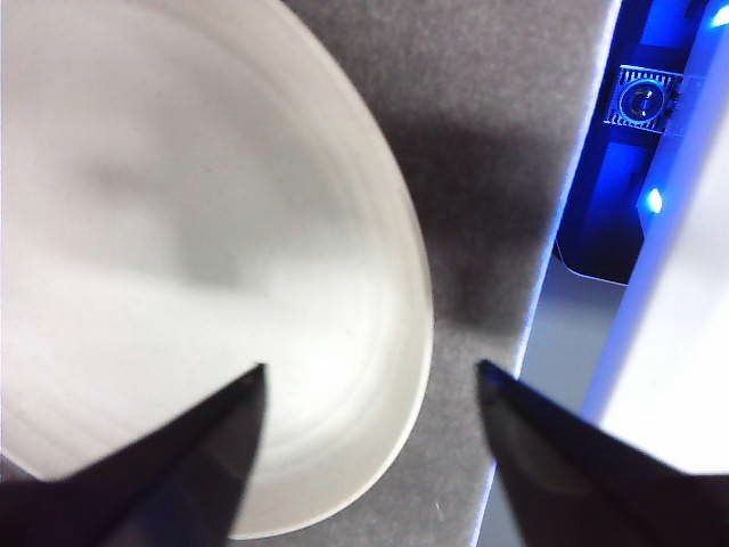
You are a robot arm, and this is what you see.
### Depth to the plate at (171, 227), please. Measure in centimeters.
16.3 cm

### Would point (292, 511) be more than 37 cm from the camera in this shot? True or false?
false

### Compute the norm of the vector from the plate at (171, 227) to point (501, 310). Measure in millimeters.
105 mm

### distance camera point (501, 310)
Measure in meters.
0.150 m

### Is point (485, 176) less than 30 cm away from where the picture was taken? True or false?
true

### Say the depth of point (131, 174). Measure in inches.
6.3 in

